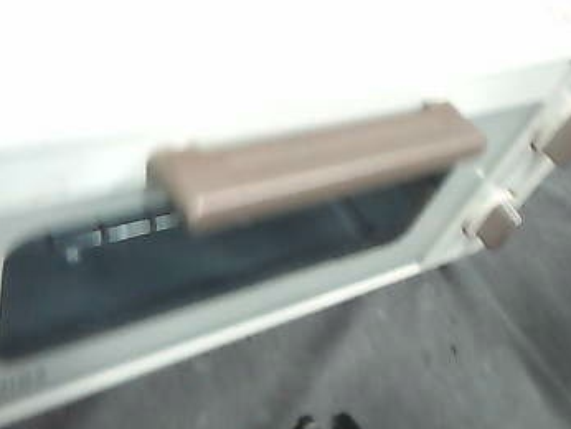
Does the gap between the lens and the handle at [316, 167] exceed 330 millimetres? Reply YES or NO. NO
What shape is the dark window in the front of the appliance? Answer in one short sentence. It is a rectangle with rounded corners.
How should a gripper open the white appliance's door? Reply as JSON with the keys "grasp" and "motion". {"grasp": "close the fingers around the handle bar", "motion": "pull gently away from the appliance, following the door's swing"}
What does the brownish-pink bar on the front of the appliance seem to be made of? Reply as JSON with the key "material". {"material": "plastic"}
